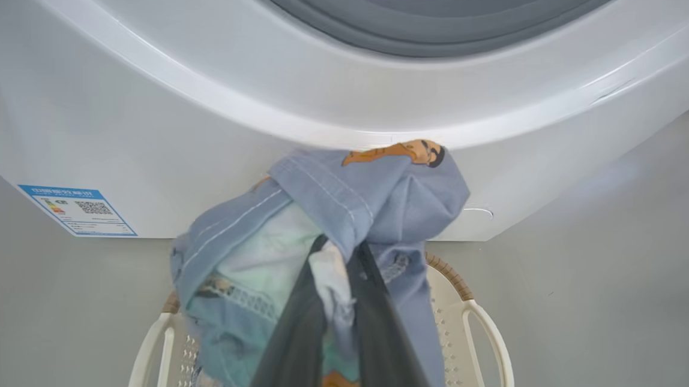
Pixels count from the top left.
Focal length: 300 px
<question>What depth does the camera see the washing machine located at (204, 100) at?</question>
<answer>Roughly 19.5cm</answer>
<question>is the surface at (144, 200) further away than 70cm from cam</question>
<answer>No</answer>
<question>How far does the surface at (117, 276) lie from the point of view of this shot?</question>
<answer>Roughly 34.8cm</answer>
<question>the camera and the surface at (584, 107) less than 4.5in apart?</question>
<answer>No</answer>
